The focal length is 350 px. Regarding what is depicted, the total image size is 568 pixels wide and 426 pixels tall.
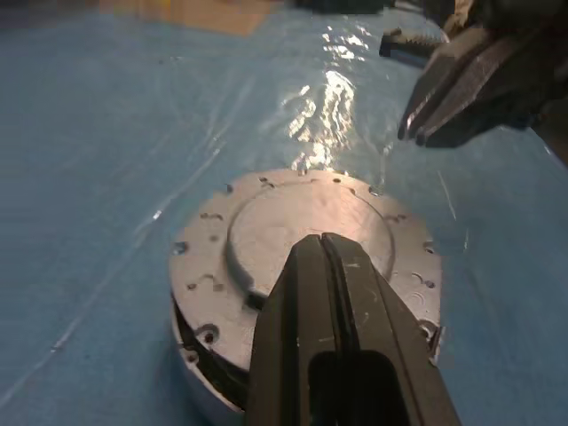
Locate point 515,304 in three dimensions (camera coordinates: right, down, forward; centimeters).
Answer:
(11.9, 4.5, 17.8)

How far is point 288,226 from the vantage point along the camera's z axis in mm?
119

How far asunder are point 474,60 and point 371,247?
0.069 metres

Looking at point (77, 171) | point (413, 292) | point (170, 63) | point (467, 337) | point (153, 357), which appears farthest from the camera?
point (170, 63)

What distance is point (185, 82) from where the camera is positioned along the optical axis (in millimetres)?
331

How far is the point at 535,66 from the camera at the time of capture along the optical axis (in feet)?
0.384

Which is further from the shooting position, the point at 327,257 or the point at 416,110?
the point at 416,110

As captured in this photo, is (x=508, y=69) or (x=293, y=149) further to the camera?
(x=293, y=149)

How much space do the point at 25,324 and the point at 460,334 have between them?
0.183 meters

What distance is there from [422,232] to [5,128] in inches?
10.55

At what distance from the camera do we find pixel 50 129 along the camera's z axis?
238mm

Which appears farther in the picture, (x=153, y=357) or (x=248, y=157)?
(x=248, y=157)

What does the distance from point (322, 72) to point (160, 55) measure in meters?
0.182

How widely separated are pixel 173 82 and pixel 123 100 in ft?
0.192

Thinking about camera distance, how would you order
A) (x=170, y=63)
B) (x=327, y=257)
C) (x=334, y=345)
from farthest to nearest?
1. (x=170, y=63)
2. (x=327, y=257)
3. (x=334, y=345)

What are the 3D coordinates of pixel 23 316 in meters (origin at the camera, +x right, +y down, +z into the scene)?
(-0.103, 0.039, 0.136)

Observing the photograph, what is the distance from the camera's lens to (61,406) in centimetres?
11.5

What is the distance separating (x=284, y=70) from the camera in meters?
0.396

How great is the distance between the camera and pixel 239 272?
0.106 metres

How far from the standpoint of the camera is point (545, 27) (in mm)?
119

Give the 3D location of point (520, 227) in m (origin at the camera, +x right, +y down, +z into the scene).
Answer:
(0.156, 0.007, 0.229)

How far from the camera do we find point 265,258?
0.354ft

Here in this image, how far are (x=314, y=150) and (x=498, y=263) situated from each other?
0.473ft
